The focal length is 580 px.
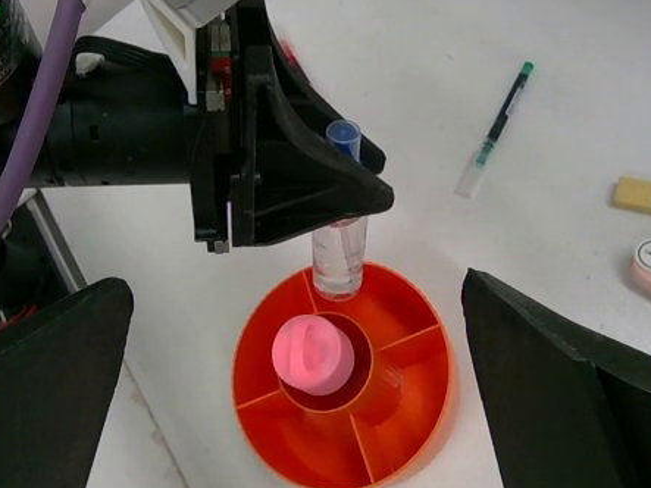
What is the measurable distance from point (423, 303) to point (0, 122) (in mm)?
267

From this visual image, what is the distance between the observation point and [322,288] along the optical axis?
14.33 inches

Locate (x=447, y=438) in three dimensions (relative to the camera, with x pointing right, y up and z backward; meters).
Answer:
(0.089, -0.142, -0.432)

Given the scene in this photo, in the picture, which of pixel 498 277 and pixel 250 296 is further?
pixel 250 296

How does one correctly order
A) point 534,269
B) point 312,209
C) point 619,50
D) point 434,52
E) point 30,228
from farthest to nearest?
point 30,228 > point 434,52 > point 619,50 > point 534,269 > point 312,209

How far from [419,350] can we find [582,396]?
12.44 inches

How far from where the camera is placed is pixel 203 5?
18.6 centimetres

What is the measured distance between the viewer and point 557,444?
95 mm

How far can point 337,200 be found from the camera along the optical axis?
288mm

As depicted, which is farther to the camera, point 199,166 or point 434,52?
point 434,52

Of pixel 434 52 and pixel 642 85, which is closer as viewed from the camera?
pixel 642 85

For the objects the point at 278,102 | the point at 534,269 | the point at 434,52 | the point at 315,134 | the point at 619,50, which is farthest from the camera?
the point at 434,52

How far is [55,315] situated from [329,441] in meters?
0.342

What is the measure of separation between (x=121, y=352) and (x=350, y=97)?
18.52 inches

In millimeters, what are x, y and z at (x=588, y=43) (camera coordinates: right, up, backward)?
(237, 181, -514)

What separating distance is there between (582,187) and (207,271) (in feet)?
1.108

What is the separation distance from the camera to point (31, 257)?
0.584 meters

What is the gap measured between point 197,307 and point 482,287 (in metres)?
0.437

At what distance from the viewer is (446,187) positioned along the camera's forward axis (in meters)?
0.507

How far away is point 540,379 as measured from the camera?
0.101m

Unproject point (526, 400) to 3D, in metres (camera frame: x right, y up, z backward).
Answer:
(0.037, -0.029, -0.108)

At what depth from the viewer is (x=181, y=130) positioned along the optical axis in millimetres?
238

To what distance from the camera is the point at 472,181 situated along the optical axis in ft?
1.645
